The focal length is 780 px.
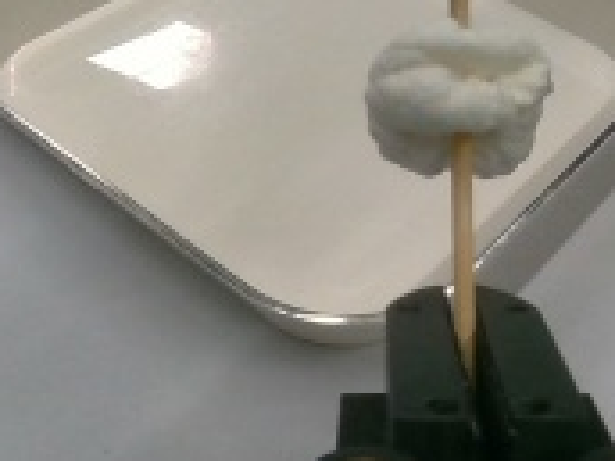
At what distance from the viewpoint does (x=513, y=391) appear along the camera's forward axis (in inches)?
2.98

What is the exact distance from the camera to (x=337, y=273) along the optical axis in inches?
6.76

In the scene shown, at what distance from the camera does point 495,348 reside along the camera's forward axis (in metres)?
0.085

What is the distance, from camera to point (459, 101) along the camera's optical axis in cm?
9.6

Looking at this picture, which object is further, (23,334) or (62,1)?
(62,1)

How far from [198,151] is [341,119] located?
0.038 m

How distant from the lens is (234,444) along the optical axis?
0.479 feet

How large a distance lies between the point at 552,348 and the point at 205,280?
0.102 meters

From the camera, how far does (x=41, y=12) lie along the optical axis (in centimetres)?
22.5

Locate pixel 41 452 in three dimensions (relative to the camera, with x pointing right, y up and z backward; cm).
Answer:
(-4.9, -4.1, -14.5)

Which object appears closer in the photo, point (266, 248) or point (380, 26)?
point (266, 248)

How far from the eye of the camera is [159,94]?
212mm

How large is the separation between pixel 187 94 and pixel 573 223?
10.5 cm

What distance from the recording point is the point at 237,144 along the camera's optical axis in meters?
0.199

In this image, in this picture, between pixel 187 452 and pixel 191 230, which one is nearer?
pixel 187 452

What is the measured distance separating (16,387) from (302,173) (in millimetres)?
81

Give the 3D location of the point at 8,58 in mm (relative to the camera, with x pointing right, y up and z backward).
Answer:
(-78, 45, -219)
